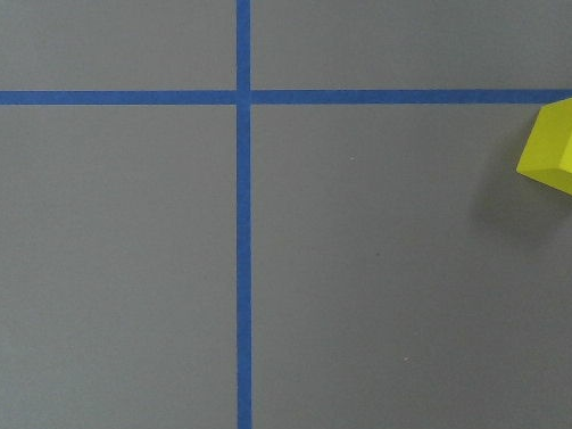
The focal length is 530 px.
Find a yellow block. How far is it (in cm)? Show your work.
Pixel: (552, 148)
Edge pixels: (545, 105), (545, 184)
Span in the image = 184 − 105 = 79 px
Real span ≈ 5.3 cm
Distance = focal length × real span ÷ span in the image = 530 × 5.3 ÷ 79 = 35.6 cm
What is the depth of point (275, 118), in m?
0.370
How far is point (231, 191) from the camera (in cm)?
37.0
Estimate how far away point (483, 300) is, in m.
0.358
